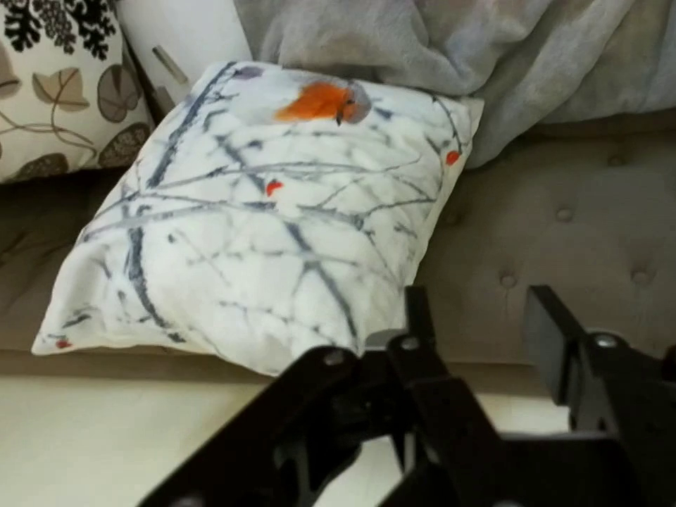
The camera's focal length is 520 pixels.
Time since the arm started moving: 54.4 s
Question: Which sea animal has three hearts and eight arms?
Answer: An octopus

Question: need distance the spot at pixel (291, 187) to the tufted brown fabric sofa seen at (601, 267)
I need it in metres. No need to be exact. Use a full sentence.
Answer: From the spot at pixel (291, 187) to the tufted brown fabric sofa seen at (601, 267) it is 0.37 meters.

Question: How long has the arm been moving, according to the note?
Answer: The arm has been moving for 54.4 seconds.

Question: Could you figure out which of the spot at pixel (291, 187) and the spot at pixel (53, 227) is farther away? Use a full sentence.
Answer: Comparing the spot at pixel (291, 187) with the spot at pixel (53, 227), the object at greater depth is the spot at pixel (53, 227).

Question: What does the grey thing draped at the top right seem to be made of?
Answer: Soft, plush fabric

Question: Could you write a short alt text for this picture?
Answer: A black gripper reaches toward a printed pillow lying on a tufted couch.

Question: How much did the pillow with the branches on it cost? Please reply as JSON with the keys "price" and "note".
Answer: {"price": null, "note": "The photo doesn't show what the pillow cost, so I can't tell."}

